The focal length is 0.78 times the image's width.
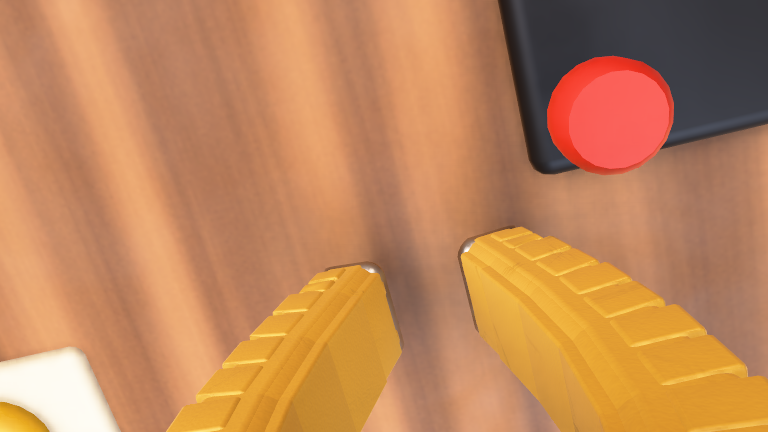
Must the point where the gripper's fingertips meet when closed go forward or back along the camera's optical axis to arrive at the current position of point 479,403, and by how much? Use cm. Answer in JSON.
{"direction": "forward", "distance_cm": 3.4}

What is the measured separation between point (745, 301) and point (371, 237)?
0.383 ft

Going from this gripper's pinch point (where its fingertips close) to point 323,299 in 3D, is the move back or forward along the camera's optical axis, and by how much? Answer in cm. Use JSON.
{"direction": "back", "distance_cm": 2.0}

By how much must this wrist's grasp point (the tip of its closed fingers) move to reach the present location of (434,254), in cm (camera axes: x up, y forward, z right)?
(1.1, 1.8, 0.3)

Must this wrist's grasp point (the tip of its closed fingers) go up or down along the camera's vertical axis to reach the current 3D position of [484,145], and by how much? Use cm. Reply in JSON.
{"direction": "up", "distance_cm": 4.3}

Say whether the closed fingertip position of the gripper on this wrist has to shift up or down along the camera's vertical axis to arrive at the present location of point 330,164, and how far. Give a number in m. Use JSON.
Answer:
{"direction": "up", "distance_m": 0.038}

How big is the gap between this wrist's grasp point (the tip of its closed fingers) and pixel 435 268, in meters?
0.021

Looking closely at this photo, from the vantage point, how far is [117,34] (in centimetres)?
17.0

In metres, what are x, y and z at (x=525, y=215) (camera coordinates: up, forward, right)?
(0.000, 0.180, 0.042)

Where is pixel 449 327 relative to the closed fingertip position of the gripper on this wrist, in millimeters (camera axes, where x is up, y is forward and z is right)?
(-13, 26, 8)

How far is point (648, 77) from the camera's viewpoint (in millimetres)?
127

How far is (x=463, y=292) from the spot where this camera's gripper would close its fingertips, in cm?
2.5

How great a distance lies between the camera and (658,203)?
17.7 cm

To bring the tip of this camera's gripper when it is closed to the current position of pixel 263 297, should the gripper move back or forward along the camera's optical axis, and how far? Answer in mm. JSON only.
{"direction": "forward", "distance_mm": 25}

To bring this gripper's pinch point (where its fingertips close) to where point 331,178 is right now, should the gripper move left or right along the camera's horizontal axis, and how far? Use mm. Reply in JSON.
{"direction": "left", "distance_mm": 28}

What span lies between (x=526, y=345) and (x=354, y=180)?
0.245 feet

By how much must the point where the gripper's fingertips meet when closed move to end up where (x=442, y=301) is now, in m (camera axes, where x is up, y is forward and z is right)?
(-0.004, 0.023, 0.006)

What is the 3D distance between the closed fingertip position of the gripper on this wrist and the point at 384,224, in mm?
29

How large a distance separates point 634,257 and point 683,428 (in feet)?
0.371

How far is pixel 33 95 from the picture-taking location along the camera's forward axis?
0.578 ft
